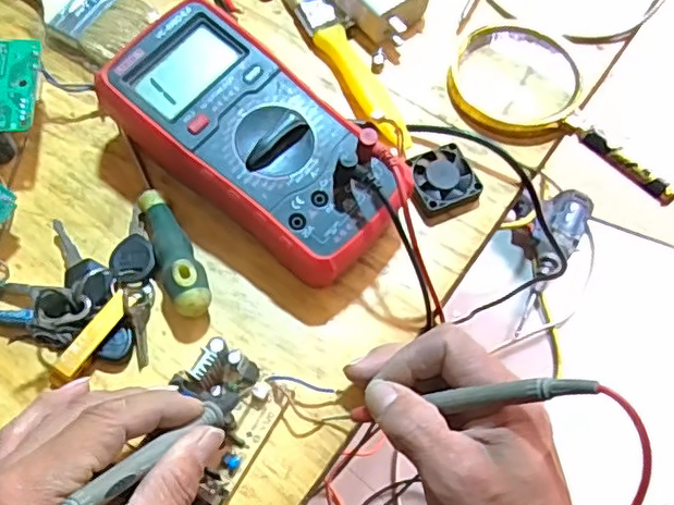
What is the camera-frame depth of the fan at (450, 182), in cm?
41.3
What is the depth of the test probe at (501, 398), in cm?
31.0
